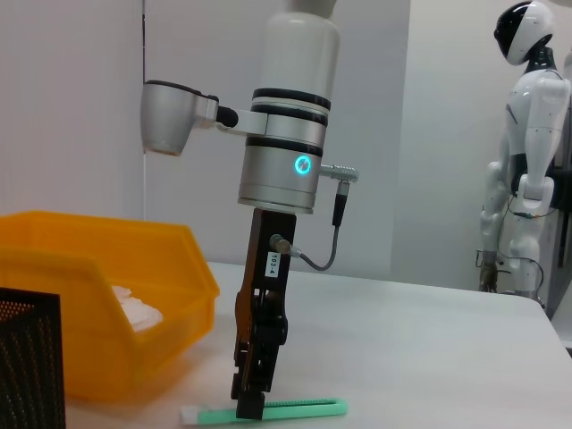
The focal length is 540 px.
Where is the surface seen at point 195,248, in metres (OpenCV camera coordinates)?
(-0.079, 0.029, 0.509)

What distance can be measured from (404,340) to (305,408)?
0.630 feet

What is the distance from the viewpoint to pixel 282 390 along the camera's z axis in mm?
452

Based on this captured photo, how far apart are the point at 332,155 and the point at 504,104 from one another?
175.2 cm

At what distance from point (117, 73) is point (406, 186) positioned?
71.88 inches

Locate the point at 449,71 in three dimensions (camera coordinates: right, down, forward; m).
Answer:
(0.713, -0.617, 2.313)

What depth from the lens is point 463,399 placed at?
446mm

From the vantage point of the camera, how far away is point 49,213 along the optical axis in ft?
1.793

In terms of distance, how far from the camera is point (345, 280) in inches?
30.48

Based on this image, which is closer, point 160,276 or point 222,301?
point 160,276

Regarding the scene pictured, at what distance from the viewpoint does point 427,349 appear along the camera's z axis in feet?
1.791

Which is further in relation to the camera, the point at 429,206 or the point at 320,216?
the point at 429,206

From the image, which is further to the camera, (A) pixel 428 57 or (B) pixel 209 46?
(A) pixel 428 57

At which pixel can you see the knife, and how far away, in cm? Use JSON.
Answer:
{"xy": [295, 409], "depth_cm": 40.6}

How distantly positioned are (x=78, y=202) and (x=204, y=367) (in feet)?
1.116

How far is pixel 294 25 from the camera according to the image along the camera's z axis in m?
0.347

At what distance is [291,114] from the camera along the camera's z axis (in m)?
0.355

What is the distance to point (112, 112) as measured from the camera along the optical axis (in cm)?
77.9
